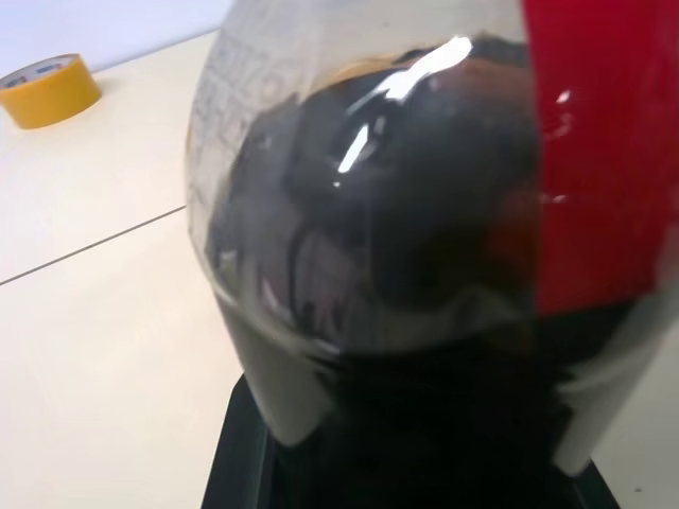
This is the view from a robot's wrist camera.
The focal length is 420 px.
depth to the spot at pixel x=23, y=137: 0.400 meters
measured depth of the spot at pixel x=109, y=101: 0.421 meters
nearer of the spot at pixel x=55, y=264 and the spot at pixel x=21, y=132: The spot at pixel x=55, y=264
